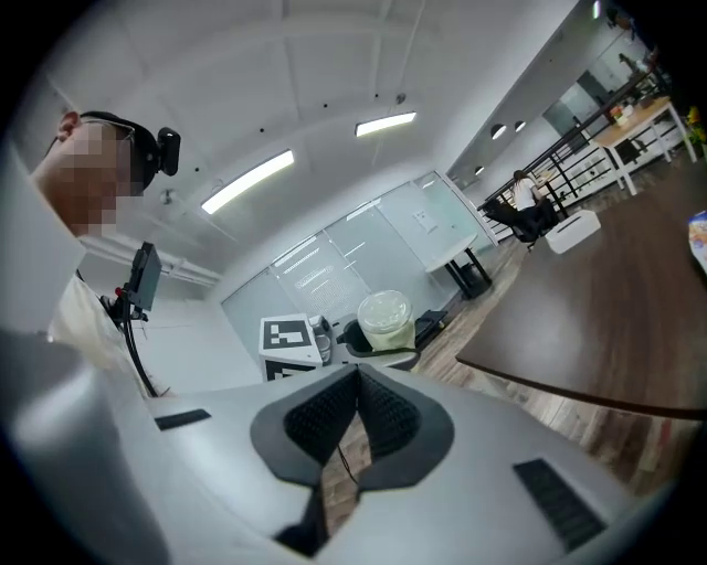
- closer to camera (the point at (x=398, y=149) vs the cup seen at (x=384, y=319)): cup seen at (x=384, y=319)
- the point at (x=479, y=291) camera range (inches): 90.8
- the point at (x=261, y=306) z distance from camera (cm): 254.2
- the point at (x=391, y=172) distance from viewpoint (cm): 329.2
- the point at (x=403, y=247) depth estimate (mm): 3001
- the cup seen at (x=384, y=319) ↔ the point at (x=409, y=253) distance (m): 3.020
